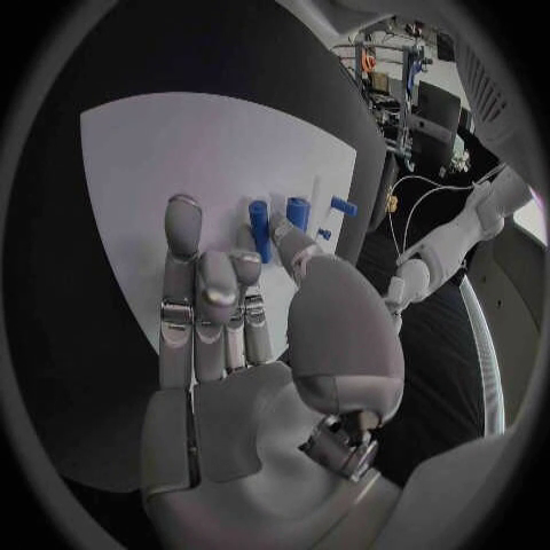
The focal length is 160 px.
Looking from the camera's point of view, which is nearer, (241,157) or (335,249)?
(241,157)

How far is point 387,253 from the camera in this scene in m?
1.875

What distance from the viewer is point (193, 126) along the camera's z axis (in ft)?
0.250

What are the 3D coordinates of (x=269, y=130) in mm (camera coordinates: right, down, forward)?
(0, -104, 116)

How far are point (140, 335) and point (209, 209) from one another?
0.106m

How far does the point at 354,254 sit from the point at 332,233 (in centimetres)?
36.6

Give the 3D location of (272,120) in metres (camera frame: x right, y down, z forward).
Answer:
(0.002, -0.111, 0.113)

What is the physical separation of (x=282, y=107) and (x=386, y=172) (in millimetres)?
1544

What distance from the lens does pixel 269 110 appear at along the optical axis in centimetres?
10.7

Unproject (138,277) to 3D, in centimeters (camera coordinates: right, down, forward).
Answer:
(-9.5, 0.2, 8.7)

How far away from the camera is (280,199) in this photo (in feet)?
0.517

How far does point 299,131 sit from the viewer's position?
0.138 meters

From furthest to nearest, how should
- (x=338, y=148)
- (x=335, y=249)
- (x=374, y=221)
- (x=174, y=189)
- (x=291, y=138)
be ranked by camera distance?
(x=374, y=221), (x=335, y=249), (x=338, y=148), (x=291, y=138), (x=174, y=189)

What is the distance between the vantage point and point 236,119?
9.4cm

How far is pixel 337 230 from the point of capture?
320 mm

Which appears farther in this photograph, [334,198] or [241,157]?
[334,198]

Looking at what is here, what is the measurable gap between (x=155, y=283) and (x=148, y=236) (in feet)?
0.099

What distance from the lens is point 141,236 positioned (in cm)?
8.0

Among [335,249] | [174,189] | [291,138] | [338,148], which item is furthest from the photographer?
[335,249]

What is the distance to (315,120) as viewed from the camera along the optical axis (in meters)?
0.150

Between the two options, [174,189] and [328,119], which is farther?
[328,119]

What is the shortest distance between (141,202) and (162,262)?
39 mm
